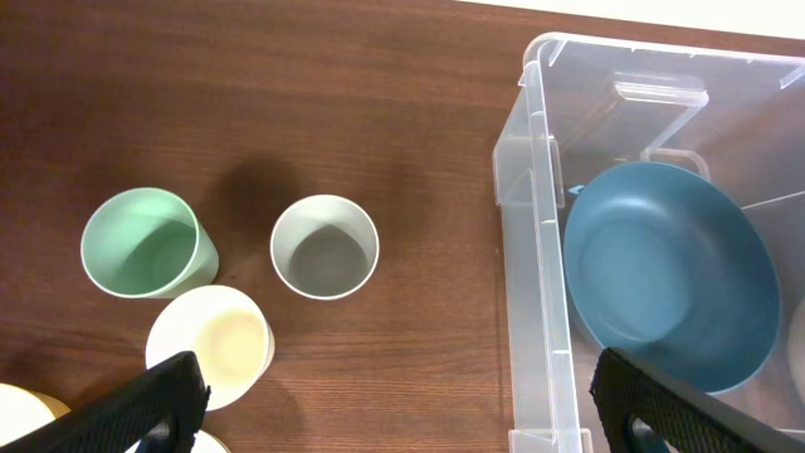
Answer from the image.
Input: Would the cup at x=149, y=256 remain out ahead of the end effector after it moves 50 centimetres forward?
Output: No.
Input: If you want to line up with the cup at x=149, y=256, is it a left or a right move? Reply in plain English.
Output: The lateral correction needed for the cup at x=149, y=256 is to the left.
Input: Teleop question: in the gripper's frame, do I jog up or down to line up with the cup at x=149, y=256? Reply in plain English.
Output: To aim directly at the cup at x=149, y=256, the end effector must shift, in its own frame, down.
